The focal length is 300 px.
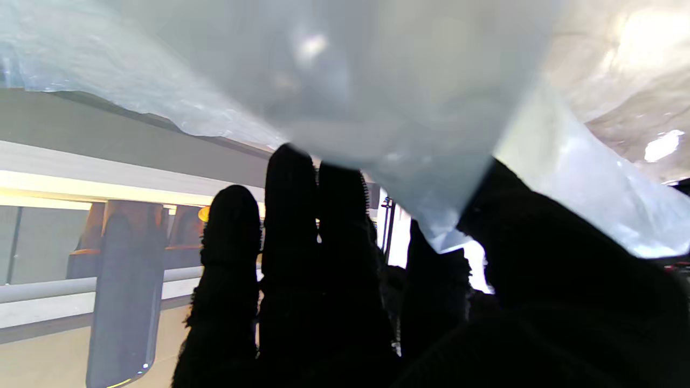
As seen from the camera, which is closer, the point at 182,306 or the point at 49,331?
the point at 49,331

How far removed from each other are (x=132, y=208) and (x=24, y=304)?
0.502ft

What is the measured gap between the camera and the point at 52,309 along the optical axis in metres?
0.346

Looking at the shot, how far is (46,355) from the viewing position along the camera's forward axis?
13.39 inches

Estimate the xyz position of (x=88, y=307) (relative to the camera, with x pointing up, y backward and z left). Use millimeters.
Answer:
(-148, -376, 330)

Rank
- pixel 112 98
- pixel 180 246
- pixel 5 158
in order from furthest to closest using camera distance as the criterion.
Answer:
pixel 180 246, pixel 112 98, pixel 5 158

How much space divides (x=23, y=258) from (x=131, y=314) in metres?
0.149

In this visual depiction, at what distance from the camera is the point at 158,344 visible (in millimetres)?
452

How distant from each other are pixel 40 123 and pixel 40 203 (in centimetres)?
9.5

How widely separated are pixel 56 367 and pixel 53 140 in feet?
0.903

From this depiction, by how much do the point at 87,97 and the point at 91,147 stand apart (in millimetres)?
65

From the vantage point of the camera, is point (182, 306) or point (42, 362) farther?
point (182, 306)

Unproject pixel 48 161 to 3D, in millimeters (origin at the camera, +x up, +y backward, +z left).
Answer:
(38, -347, 352)

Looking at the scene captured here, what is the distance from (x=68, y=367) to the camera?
1.170ft

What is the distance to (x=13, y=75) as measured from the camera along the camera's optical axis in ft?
1.008

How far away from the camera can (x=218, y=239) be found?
0.321 feet

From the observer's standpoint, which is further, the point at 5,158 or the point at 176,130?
the point at 176,130

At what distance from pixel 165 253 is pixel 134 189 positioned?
4.27 inches

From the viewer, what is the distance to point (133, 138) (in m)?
0.429

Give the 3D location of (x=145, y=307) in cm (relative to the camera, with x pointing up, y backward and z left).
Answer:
(-17.0, -43.5, 29.5)

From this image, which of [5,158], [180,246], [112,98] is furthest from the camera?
[180,246]

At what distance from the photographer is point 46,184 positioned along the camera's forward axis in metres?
0.343

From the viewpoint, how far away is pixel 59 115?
35.7 centimetres
